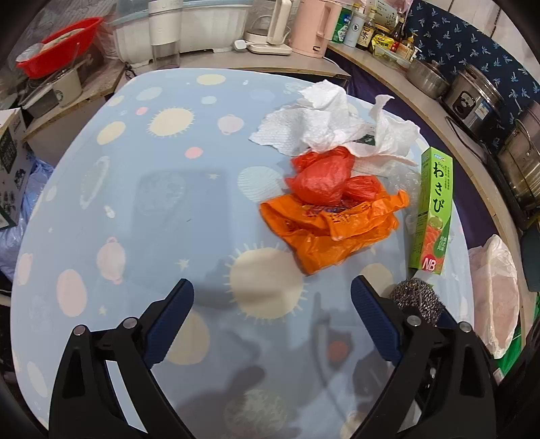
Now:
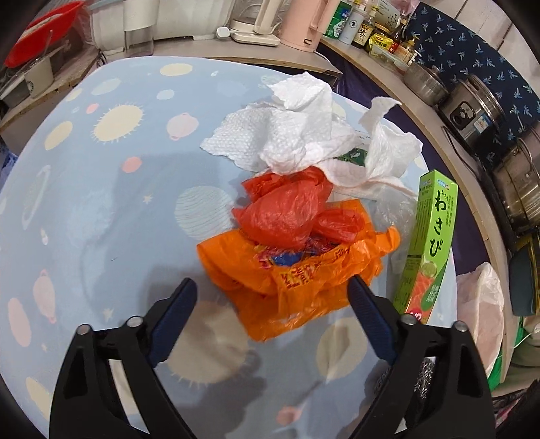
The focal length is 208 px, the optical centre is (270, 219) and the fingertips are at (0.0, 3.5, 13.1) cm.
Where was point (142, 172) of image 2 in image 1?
[204, 158]
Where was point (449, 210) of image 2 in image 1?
[446, 177]
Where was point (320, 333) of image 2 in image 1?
[357, 271]
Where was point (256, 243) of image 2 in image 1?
[303, 203]
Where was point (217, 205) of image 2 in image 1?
[269, 179]
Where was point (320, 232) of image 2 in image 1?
[349, 193]
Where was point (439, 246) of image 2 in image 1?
[441, 204]
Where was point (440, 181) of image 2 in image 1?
[436, 155]
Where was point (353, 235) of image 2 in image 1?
[373, 194]
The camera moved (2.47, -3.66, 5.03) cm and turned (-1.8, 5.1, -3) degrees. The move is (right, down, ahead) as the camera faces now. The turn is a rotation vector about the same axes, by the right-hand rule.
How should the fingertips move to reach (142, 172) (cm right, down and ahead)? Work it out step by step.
Same point in image 1: (204, 158)
Lens distortion: too large to triangulate
Depth by eye: about 15.2 cm
Right of the camera: about -11.1 cm
Down from the camera: about -4.0 cm
Offset = (right, down, depth) - fingertips = (-11.1, -4.0, 15.2) - (0.0, 3.5, 13.1) = (-11.1, -7.5, 2.1) cm
Is that point where the fingertips would close? no
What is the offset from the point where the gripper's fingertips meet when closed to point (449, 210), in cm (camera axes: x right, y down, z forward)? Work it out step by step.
Same point in image 1: (446, 177)
Lens distortion: too large to triangulate
Depth by eye: about 14.3 cm
Right of the camera: about 16.9 cm
Down from the camera: about -0.8 cm
Offset = (right, down, depth) - fingertips = (16.9, -0.8, 14.3) - (0.0, 3.5, 13.1) = (16.9, -4.3, 1.2) cm
Is that point where the fingertips would close? no
